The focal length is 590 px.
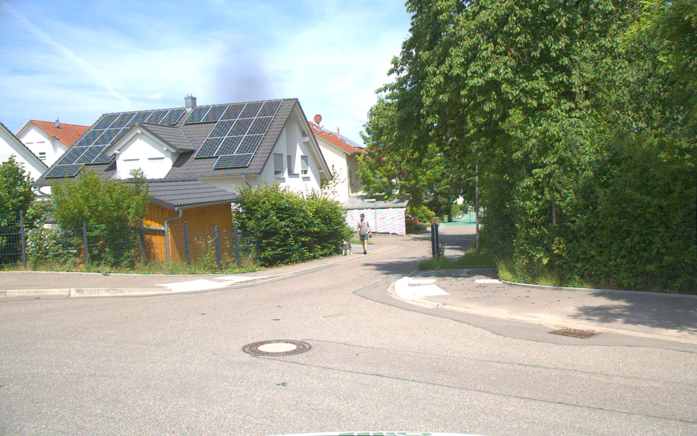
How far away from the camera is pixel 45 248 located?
1332cm

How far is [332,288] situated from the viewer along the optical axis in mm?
12250

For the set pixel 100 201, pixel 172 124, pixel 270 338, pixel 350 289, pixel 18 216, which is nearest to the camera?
pixel 270 338

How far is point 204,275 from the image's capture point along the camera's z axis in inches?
562

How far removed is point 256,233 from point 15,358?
12.0 m

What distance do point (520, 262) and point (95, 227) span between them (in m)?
9.11

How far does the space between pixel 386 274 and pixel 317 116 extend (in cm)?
4477

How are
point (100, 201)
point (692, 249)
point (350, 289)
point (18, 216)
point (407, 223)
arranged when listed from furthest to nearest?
point (407, 223)
point (18, 216)
point (100, 201)
point (350, 289)
point (692, 249)

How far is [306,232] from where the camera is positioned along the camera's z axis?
2241 cm

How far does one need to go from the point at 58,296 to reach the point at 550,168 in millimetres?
9200

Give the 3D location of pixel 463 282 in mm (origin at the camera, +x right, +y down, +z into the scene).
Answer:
(2284, 1364, 12269)

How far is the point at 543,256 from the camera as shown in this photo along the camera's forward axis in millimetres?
11451

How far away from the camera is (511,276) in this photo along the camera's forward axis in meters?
12.1

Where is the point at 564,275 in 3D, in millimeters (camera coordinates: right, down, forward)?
(3857, 1066, 10768)

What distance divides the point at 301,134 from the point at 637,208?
1050 inches

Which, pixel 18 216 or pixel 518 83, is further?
pixel 18 216

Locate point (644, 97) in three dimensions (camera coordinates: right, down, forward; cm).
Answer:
(489, -187, 989)

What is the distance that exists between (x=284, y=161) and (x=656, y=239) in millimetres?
24136

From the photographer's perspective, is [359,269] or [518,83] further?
[359,269]

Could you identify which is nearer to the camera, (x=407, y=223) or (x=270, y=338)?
(x=270, y=338)

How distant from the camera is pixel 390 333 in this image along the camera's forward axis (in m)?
7.32

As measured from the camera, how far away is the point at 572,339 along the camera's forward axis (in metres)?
6.83

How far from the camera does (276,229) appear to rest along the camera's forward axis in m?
19.3
